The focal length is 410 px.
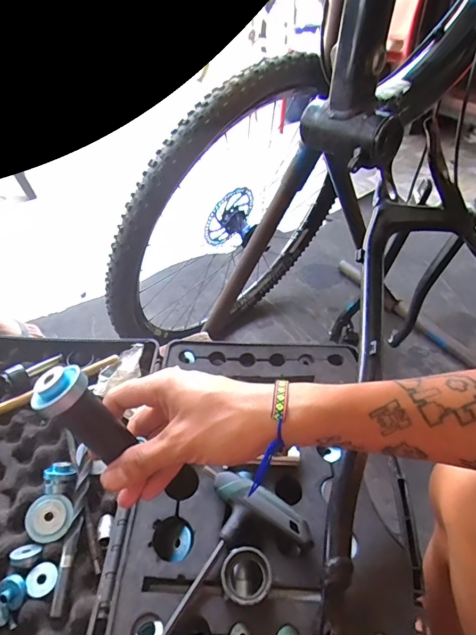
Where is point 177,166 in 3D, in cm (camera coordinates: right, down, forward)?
(-8.9, -22.0, 59.1)

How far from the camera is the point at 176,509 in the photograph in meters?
0.38

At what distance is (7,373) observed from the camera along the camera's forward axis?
18.94 inches

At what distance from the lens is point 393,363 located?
107.9 cm

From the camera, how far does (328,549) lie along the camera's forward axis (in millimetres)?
329

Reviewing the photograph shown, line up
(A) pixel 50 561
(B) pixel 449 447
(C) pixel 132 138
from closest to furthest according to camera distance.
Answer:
(B) pixel 449 447 < (A) pixel 50 561 < (C) pixel 132 138

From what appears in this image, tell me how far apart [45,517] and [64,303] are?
0.99 meters

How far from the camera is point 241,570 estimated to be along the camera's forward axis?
1.168 feet

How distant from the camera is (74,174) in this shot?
1.94 meters

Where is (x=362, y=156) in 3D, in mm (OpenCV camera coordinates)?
(119, -153, 386)

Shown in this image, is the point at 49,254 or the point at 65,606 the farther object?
the point at 49,254

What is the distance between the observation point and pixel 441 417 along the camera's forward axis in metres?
0.26

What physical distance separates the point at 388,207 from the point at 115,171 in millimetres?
1746

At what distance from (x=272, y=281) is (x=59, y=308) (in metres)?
0.67

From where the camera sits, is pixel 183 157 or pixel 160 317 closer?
pixel 183 157

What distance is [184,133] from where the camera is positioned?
576 millimetres

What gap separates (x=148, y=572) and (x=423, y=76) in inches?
26.29

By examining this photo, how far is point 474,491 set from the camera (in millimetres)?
300

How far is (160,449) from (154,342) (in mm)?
258

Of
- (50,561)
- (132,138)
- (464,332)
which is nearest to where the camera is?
(50,561)

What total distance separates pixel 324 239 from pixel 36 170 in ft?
4.77

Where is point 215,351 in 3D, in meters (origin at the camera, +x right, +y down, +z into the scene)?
(-0.029, 0.044, 0.517)

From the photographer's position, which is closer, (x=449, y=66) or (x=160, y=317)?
(x=449, y=66)
